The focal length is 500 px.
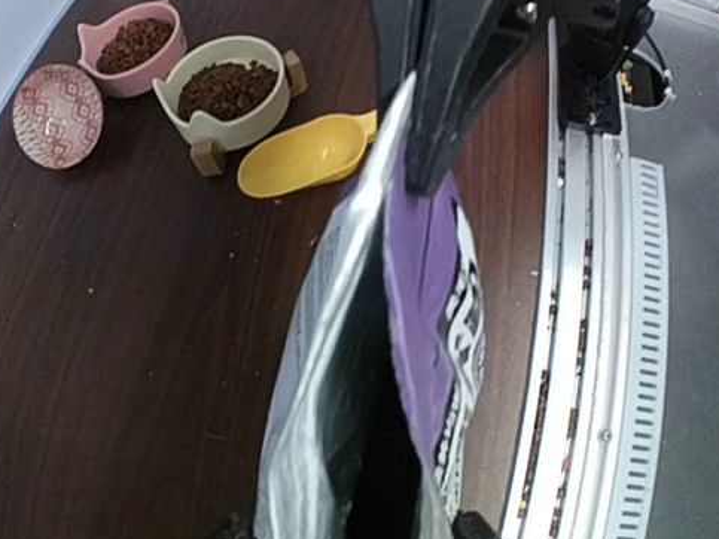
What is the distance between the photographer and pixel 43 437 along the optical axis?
39.4cm

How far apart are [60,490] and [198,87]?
422mm

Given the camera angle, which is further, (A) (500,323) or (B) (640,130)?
(B) (640,130)

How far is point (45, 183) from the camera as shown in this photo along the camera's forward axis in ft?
1.639

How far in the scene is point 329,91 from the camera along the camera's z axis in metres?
0.510

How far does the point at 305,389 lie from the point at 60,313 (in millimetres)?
452

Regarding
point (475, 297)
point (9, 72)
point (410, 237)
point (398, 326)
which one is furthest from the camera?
point (9, 72)

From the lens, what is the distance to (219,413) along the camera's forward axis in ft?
1.300

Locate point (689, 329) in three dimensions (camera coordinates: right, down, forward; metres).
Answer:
(0.304, 0.054, 0.391)

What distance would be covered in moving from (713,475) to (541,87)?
0.426 meters

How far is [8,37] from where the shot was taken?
0.557 m

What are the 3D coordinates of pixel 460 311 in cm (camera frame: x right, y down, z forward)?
(3.4, 1.4, 16.5)

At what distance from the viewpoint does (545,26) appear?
0.136 metres

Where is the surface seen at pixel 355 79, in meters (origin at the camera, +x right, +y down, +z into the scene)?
(-0.004, -0.204, 0.514)

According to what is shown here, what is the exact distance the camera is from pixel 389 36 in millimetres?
109

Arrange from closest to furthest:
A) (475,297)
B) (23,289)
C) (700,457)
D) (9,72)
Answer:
(475,297)
(700,457)
(23,289)
(9,72)

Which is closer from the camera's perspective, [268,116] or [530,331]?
[530,331]

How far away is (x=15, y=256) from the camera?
1.535 ft

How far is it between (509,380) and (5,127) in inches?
26.96

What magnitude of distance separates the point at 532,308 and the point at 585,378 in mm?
76

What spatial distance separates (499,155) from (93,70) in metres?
0.443

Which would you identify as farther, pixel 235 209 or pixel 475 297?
pixel 235 209

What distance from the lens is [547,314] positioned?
1.343 ft
